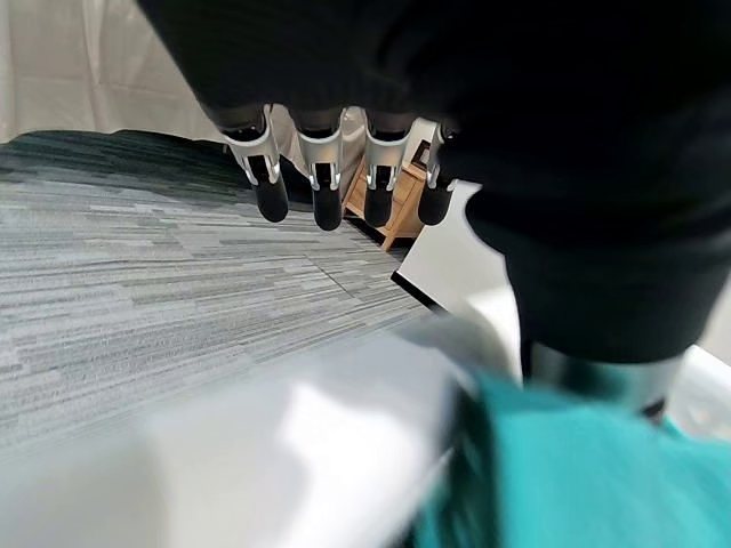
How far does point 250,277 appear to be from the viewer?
1.037 m

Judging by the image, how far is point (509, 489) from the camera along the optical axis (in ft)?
0.270

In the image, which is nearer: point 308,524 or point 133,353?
point 308,524

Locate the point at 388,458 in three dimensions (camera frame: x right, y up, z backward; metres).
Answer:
(0.004, -0.039, -0.084)

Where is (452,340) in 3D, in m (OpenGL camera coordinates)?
(0.029, -0.016, -0.124)

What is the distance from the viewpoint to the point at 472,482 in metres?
0.088

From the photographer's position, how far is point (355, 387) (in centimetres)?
9.7

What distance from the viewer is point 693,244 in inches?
3.03

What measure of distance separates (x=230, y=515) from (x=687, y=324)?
11.5 centimetres

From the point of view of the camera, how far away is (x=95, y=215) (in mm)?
942

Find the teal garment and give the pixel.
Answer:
[571, 481]

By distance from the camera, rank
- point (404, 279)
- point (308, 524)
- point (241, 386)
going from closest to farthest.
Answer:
point (308, 524), point (241, 386), point (404, 279)

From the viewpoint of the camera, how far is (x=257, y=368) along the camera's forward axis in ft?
2.552

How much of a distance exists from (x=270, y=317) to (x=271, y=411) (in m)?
0.878

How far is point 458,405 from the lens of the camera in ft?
0.327

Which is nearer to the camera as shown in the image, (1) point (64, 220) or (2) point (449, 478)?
(2) point (449, 478)

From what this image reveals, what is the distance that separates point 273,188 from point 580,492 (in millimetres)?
142

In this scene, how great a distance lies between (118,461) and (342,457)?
4.9cm
